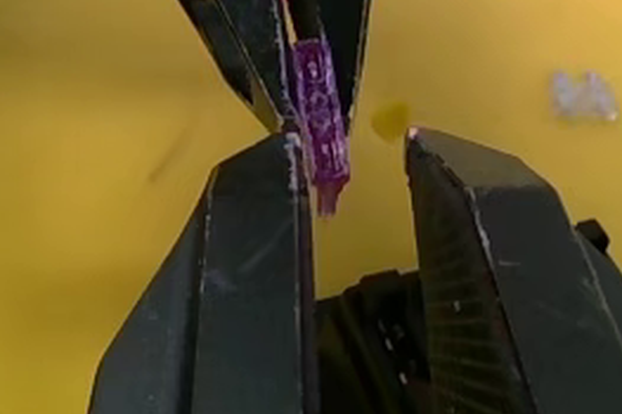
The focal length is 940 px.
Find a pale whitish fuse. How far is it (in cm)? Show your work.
Pixel: (582, 95)
Opposite edges: (549, 96), (616, 96)
Apparent size = 616 - 549 = 67 px
Physical size ≈ 2.1 cm
Depth = focal length * physical size / apparent size = 940 * 2.1 / 67 = 29.5 cm
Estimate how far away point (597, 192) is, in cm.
25.5
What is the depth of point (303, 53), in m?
0.12
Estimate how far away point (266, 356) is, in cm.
6.4
